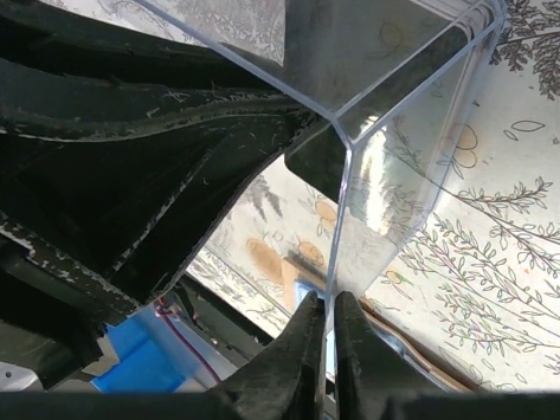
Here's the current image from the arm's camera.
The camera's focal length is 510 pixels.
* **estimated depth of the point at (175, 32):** 9.2in
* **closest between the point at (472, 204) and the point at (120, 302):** the point at (120, 302)
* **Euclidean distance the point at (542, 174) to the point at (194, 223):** 4.0in
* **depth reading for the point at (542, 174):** 5.5in
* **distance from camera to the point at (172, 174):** 5.3in
